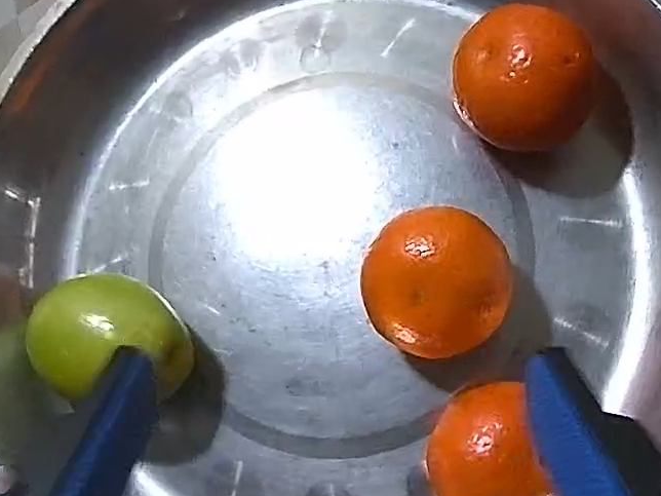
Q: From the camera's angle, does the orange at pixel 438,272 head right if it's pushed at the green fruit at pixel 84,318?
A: No
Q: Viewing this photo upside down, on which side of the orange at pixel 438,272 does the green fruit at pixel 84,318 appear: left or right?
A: Right
